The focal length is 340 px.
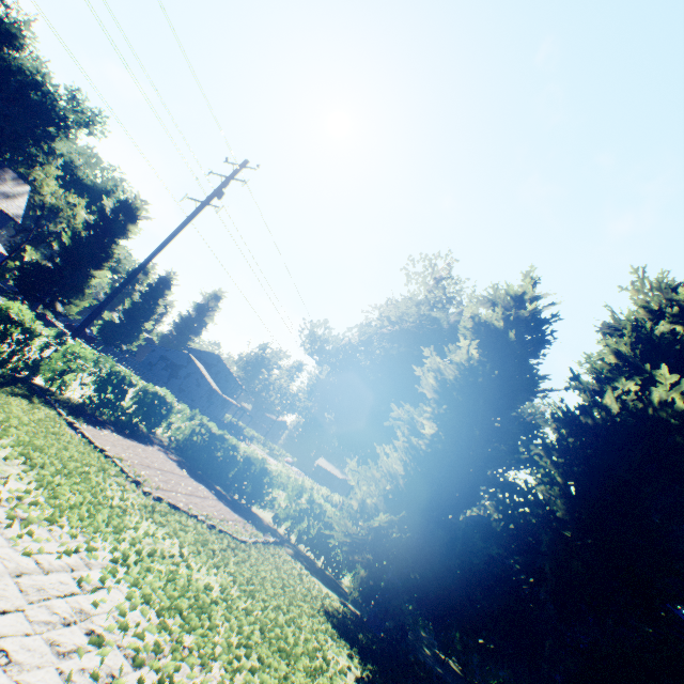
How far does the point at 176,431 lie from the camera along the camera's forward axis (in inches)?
582

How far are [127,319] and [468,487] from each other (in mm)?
55507

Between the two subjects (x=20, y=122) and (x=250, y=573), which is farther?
(x=20, y=122)

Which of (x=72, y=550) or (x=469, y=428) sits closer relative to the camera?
(x=72, y=550)

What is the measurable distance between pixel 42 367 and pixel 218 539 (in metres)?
7.43

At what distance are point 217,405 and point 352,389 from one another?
4349 cm

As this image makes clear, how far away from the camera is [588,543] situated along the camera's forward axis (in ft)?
27.5

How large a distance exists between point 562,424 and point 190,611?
10.1 meters

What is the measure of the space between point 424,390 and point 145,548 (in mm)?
8339

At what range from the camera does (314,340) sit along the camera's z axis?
101ft

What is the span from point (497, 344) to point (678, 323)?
15.6ft

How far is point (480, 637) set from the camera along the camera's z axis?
798cm

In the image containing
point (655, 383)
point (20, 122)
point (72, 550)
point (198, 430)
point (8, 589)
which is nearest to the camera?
point (8, 589)

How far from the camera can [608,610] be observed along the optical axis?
8.10m

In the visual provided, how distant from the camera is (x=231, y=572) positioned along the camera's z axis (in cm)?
683

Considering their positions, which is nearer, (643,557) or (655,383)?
(643,557)

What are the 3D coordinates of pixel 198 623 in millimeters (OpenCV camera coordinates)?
(-1967, 3853, 4680)

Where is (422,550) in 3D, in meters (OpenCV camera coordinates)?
(2.05, 5.32, 8.70)

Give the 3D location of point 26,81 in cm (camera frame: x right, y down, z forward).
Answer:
(-4060, -3346, 4397)

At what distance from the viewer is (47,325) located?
104 feet

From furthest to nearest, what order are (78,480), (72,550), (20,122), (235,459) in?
(20,122) → (235,459) → (78,480) → (72,550)

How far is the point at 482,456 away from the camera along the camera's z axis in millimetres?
9727

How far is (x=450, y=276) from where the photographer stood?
26.5 m
